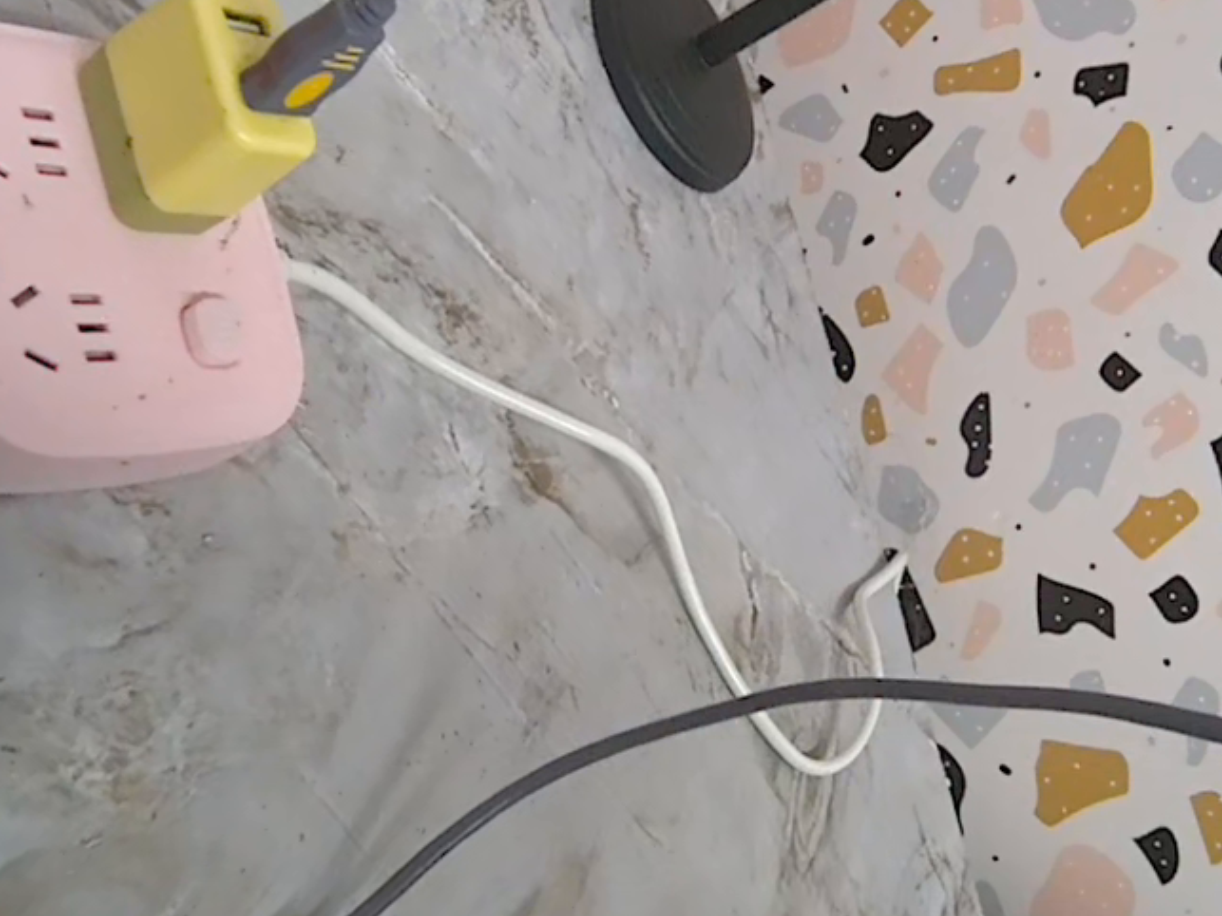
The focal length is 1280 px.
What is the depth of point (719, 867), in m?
0.464
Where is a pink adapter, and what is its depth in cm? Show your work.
Location: (73, 346)
Endpoints: (6, 25), (112, 484)
Apparent span = √((112 - 6)² + (484 - 25)²) = 471 px
True span ≈ 10.1 cm
Depth = focal length · true span / apparent span = 1280 · 10.1 / 471 = 27.4 cm
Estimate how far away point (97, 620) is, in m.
0.296
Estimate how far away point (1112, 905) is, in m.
0.651
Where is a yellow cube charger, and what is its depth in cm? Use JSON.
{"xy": [200, 147], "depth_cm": 27.8}
